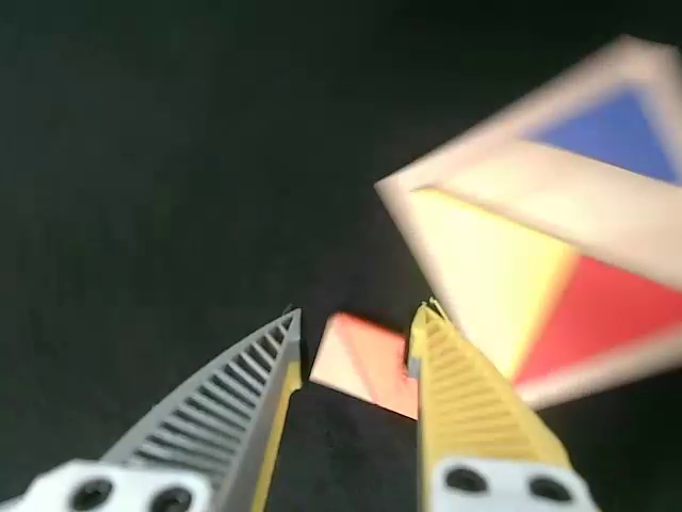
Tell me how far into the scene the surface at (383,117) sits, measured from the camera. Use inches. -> I'd say 9 in.
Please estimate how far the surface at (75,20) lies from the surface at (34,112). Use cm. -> Looks like 5 cm.
